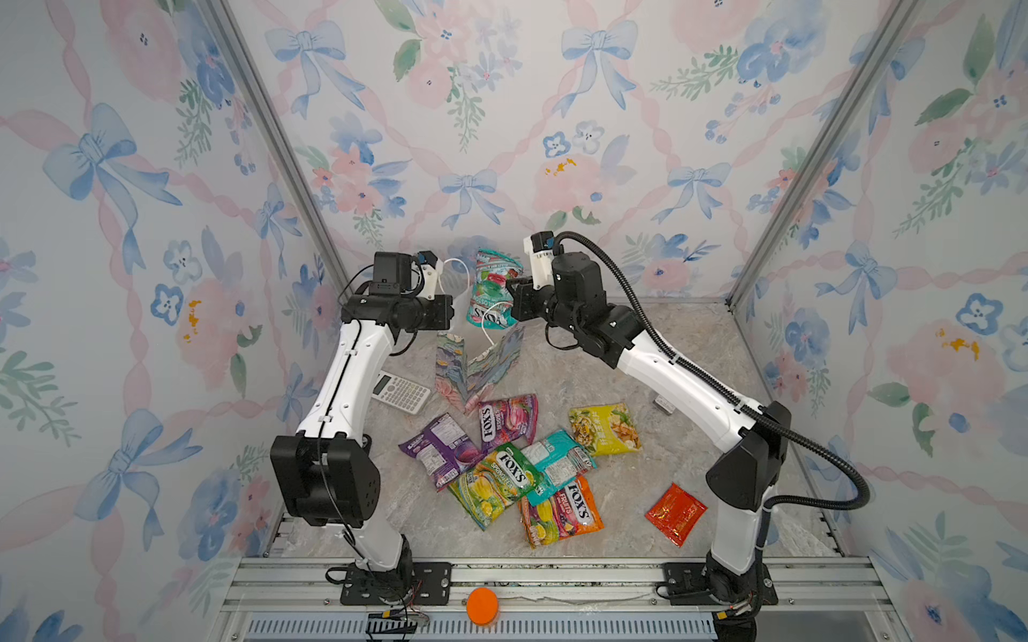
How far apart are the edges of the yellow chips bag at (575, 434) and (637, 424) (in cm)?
15.1
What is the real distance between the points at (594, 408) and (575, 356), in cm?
17.3
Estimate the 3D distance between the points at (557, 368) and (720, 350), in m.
0.464
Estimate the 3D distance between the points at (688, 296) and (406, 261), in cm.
94.6
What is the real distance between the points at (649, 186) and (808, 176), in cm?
35.1
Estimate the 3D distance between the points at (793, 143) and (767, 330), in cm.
47.0
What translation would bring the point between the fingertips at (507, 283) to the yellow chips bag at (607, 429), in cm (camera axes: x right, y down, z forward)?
23.0, 31.7, 18.0
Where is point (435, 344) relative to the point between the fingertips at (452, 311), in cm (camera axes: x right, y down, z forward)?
-3.4, 6.9, -1.7
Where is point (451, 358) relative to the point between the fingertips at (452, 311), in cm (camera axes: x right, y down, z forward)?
-0.7, 9.9, 1.8
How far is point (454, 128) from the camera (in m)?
0.885
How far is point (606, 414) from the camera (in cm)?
95.8
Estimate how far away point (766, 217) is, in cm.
104.8
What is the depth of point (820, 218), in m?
0.926
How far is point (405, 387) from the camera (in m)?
1.018
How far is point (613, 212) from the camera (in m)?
1.048
